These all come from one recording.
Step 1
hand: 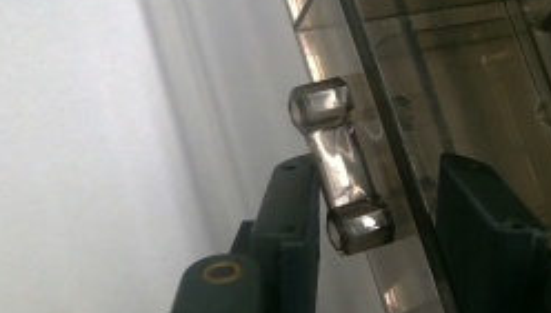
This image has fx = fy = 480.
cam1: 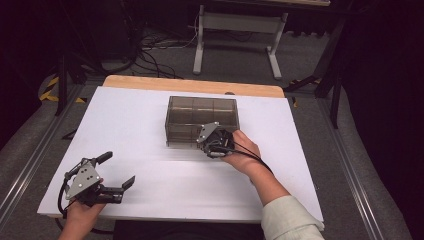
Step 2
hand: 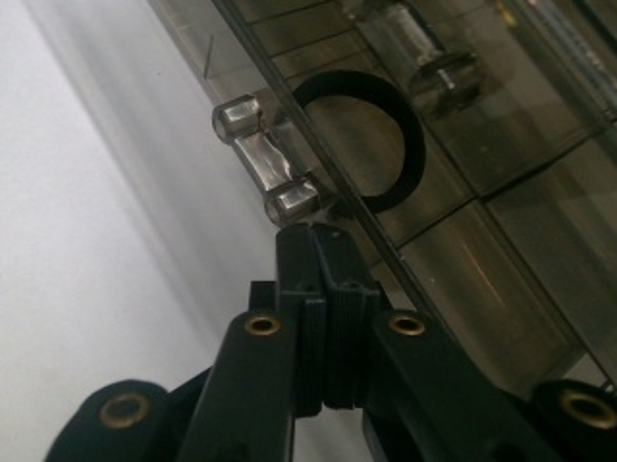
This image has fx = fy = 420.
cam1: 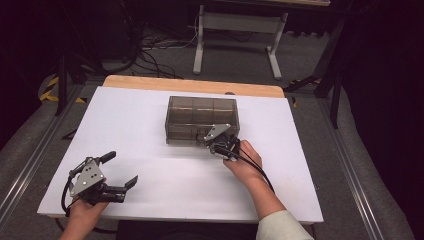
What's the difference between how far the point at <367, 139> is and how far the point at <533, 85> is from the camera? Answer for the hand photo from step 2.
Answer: 4.0 in
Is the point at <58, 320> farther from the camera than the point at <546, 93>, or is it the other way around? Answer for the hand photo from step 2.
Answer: The point at <58, 320>
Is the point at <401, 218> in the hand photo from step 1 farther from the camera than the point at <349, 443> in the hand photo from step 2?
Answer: No
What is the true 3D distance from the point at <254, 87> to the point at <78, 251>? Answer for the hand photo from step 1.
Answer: 2.6 in
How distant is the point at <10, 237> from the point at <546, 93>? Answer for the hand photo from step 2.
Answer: 5.7 in
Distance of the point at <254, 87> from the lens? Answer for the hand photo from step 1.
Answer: 5.9 in
